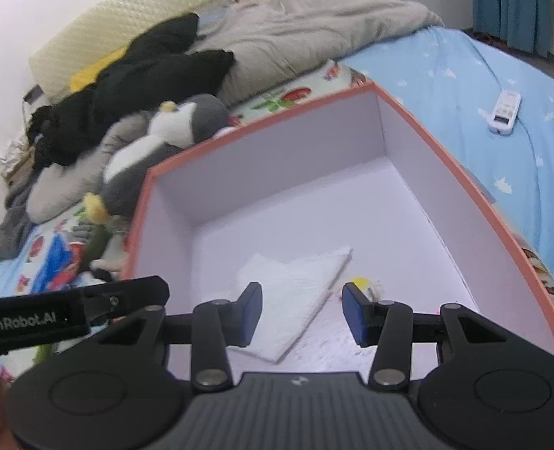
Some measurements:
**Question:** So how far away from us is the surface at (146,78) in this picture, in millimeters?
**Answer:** 563 millimeters

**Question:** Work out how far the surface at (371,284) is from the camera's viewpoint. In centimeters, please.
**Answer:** 28.6 centimeters

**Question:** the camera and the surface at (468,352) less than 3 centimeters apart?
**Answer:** no

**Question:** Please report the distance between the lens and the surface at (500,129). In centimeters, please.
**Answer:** 34.1 centimeters

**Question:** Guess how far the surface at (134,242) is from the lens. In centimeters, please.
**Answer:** 29.0 centimeters

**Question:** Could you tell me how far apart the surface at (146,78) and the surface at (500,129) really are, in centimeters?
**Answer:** 67.7 centimeters

